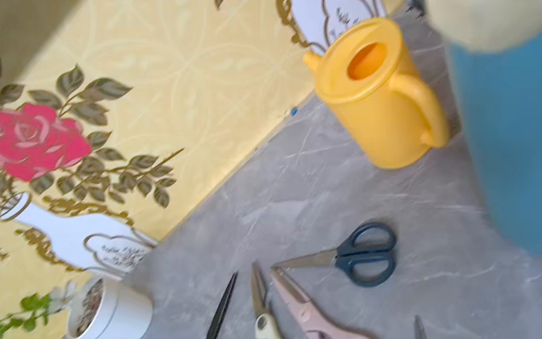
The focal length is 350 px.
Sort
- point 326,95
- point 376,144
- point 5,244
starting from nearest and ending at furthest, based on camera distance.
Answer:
point 326,95 → point 376,144 → point 5,244

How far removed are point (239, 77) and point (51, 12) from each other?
229 mm

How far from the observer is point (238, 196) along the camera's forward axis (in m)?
0.56

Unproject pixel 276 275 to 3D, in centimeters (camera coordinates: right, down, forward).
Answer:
(0.9, 12.4, 42.7)

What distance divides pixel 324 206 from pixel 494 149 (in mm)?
255

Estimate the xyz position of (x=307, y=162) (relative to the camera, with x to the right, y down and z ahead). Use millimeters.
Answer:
(54, -7, 496)

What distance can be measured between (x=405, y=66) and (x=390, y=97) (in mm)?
28

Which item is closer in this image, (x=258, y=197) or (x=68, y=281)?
(x=258, y=197)

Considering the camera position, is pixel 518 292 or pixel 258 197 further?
pixel 258 197

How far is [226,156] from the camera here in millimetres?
614

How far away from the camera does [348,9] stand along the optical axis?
54.1 cm

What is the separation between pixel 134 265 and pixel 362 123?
1.736 feet

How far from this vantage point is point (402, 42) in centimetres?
31.2

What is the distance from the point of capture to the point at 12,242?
598mm

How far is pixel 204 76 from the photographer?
21.37 inches

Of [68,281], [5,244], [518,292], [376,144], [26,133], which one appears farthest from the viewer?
[68,281]

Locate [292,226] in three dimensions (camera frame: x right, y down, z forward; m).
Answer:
(0.031, 0.071, 0.456)

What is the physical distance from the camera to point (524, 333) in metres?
0.24

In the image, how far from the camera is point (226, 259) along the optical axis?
0.51 meters

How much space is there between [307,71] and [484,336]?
0.43 metres

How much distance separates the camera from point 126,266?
0.68 meters

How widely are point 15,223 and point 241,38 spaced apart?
0.43m

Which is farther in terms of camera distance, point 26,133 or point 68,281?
point 68,281
